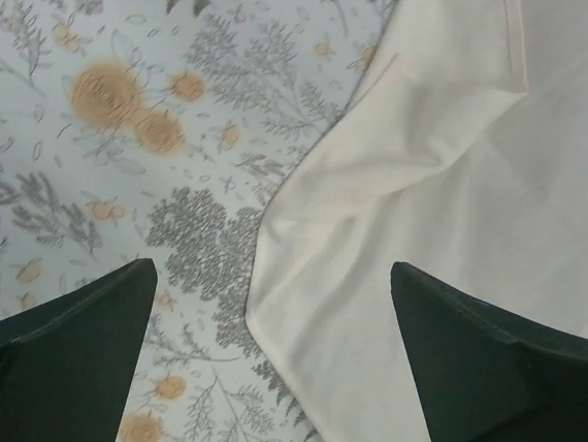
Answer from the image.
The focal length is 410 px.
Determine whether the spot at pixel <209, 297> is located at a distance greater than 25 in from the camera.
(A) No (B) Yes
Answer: (A) No
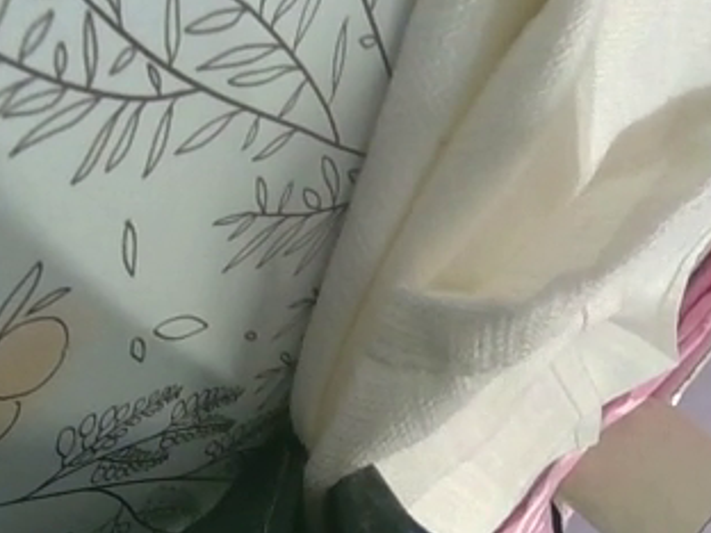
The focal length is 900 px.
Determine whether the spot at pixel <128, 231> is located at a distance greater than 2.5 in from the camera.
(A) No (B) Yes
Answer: (B) Yes
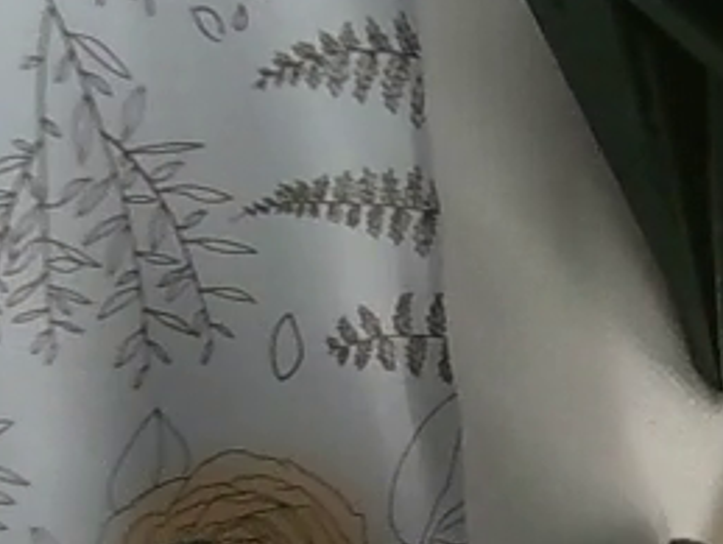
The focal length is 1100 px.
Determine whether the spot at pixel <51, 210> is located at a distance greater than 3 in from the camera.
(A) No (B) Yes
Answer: (B) Yes
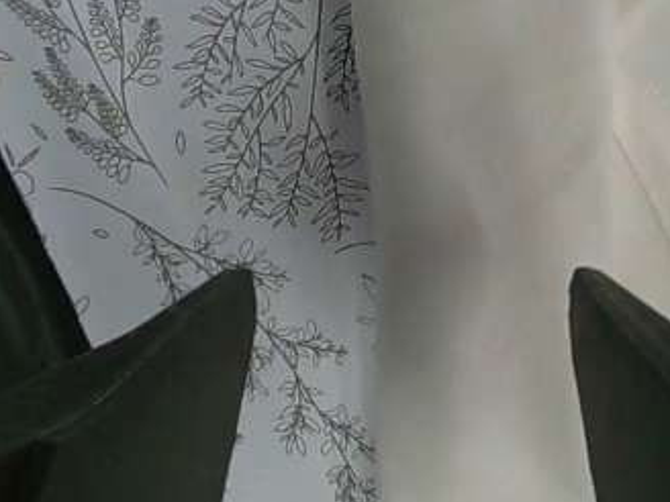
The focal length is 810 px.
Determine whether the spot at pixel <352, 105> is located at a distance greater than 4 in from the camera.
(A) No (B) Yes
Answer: (B) Yes
